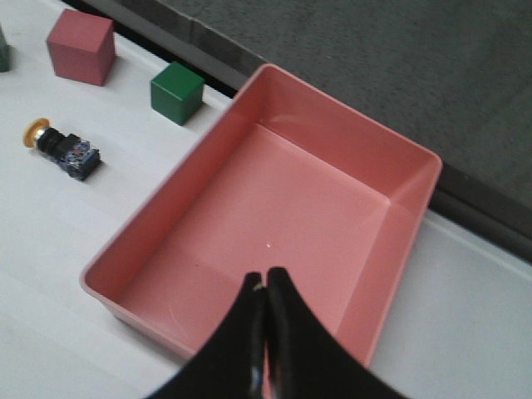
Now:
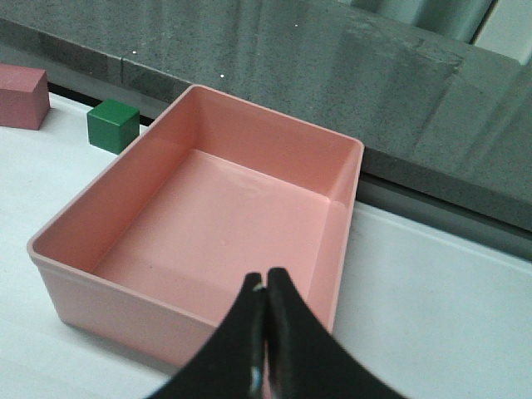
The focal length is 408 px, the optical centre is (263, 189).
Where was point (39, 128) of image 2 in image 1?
[103, 83]
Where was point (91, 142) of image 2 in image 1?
[152, 107]
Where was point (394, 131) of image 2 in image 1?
[484, 141]
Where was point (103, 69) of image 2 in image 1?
[172, 25]
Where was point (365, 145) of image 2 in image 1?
[444, 162]
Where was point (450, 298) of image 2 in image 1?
[493, 336]
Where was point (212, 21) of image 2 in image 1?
out of view
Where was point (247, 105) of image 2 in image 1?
[319, 96]
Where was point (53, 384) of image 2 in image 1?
[101, 375]
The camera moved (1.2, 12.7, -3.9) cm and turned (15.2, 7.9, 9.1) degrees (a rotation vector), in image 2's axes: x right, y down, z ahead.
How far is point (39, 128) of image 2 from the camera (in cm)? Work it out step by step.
In image 1: (103, 83)
Lens distortion: small
Corrected for the turn = (103, 83) rotated by (-15.2, -7.9, -9.1) degrees = (32, 222)
Disparity in y = 222 - 128 = 94 px
Pixels from centre = 222 - 189 = 33 px
Depth = (focal length * move down - pixels from centre * move ahead) / disparity = (408 * 12.7 - 33 * (-3.9)) / 94 = (5181.6 - (-128.7)) / 94 = 5310.3 / 94 = 56.5 cm
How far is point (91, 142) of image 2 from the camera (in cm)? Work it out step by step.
In image 1: (152, 107)
Lens distortion: small
Corrected for the turn = (152, 107) rotated by (-15.2, -7.9, -9.1) degrees = (87, 239)
Disparity in y = 239 - 142 = 97 px
Pixels from centre = 239 - 189 = 50 px
Depth = (focal length * move down - pixels from centre * move ahead) / disparity = (408 * 12.7 - 50 * (-3.9)) / 97 = (5181.6 - (-195)) / 97 = 5376.6 / 97 = 55.4 cm
